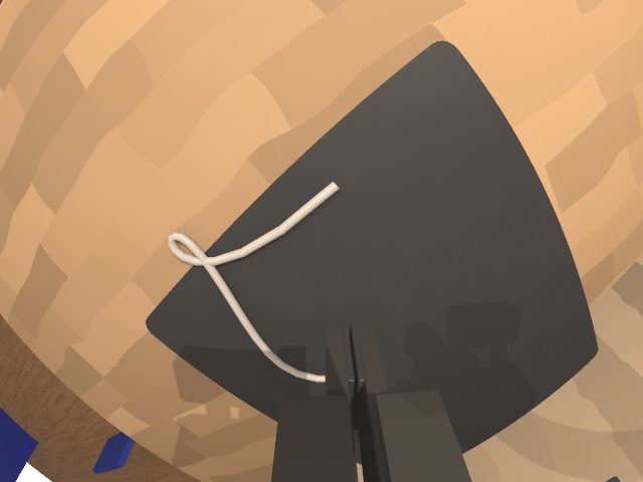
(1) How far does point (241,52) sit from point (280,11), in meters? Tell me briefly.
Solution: Somewhere around 0.034 meters.
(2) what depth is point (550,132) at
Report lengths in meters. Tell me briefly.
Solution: 0.172 meters from the camera.
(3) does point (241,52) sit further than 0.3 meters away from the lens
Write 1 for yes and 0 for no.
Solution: 0
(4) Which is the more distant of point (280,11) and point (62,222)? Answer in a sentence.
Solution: It would be point (62,222).
